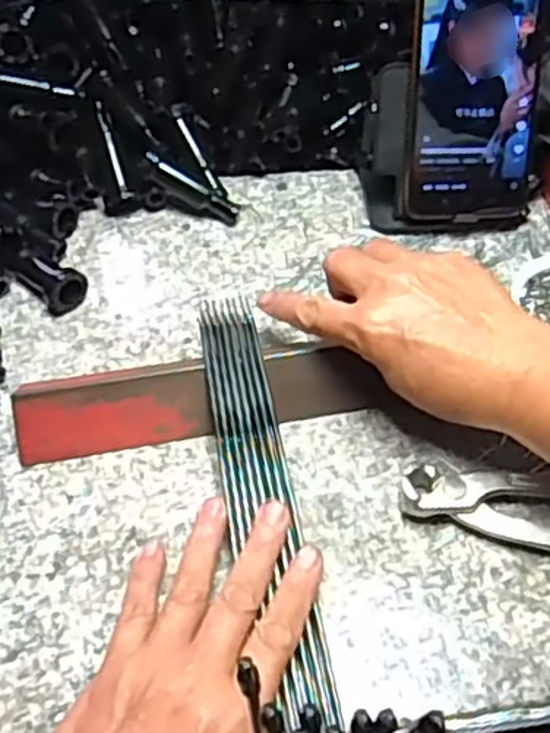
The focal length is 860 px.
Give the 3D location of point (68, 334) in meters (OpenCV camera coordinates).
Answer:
(-0.116, -0.019, 0.496)

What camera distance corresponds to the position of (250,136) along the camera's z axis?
565mm

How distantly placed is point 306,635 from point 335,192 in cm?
29.9

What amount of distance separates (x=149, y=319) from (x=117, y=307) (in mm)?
21

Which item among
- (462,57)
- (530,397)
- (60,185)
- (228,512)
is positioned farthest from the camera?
(60,185)

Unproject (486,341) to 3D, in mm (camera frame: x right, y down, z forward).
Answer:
(97, -11, 388)

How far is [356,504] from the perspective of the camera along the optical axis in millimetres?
428

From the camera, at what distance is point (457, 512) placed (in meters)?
0.413

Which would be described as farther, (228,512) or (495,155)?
(495,155)

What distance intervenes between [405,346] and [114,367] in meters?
0.172

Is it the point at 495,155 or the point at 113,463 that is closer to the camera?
the point at 113,463

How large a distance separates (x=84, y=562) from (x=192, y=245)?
8.35 inches

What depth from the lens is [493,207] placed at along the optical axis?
0.524 m

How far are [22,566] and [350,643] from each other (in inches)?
6.03

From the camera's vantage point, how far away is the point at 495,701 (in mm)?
372

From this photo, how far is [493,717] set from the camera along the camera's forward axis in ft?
1.211

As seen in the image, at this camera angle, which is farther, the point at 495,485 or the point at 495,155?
the point at 495,155

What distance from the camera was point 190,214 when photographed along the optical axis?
0.550 metres

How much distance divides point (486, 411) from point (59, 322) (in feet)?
0.826

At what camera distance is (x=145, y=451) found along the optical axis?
449mm

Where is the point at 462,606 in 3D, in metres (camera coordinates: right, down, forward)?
(0.086, 0.108, 0.395)

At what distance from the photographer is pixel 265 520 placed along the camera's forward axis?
0.393 metres

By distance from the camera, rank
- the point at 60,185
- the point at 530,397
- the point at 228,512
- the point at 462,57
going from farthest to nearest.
the point at 60,185
the point at 462,57
the point at 228,512
the point at 530,397
